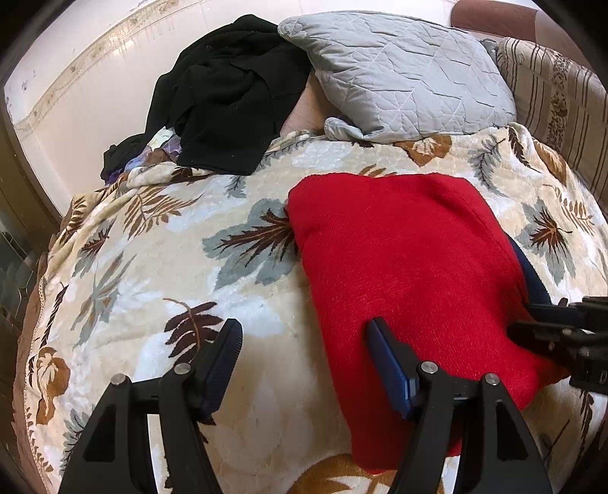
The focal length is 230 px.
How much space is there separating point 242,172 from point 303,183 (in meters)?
0.165

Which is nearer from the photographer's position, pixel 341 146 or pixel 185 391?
pixel 185 391

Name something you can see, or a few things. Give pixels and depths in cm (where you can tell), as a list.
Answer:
- pale grey quilted pillow (399, 72): 29.0 cm
- navy blue band (531, 275)

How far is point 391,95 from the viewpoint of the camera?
0.292m

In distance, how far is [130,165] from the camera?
0.432 m

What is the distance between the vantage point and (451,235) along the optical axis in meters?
0.149

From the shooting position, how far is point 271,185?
0.320 meters

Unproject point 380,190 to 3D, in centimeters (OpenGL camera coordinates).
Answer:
(7.2, 6.7, -20.4)

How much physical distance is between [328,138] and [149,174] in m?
0.346

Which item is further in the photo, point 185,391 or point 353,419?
point 353,419

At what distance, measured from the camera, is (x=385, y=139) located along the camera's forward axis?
329mm

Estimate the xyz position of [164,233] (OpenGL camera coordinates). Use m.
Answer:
(-0.192, 0.041, -0.281)

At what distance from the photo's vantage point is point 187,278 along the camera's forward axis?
22.9 cm

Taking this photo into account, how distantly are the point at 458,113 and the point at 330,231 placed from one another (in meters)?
0.410

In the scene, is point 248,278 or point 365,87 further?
point 365,87

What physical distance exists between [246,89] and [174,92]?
24.5cm

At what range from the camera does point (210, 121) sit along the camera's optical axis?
1.168 feet

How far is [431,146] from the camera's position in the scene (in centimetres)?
32.2
